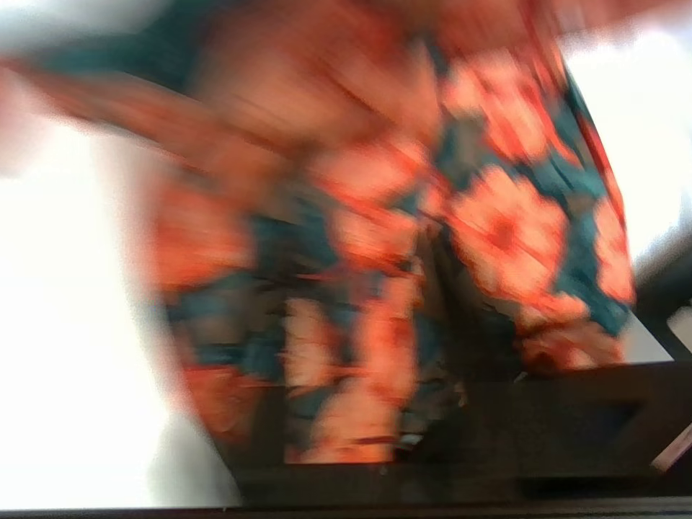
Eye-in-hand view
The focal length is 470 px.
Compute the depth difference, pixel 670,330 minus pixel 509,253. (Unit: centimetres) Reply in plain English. Behind pixel 509,253, at a greater camera distance, sits pixel 670,330, by 10.5cm.
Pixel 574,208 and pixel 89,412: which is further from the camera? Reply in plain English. Comparing pixel 574,208 with pixel 89,412, the object at greater depth is pixel 574,208.
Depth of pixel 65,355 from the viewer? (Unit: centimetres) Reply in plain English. Relative to the camera, pixel 65,355 sits at a depth of 28.5cm.
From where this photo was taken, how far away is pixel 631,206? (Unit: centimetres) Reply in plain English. The distance between the lens and pixel 631,206 is 42.1cm.
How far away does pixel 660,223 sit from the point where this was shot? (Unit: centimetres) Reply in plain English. The distance from the camera to pixel 660,223 is 44.4cm.
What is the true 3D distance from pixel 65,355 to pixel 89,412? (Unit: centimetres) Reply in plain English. The vector from pixel 65,355 to pixel 89,412 has a length of 4.0cm.
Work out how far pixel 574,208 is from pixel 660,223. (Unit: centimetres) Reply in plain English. Pixel 574,208 and pixel 660,223 sit about 12.2cm from each other.
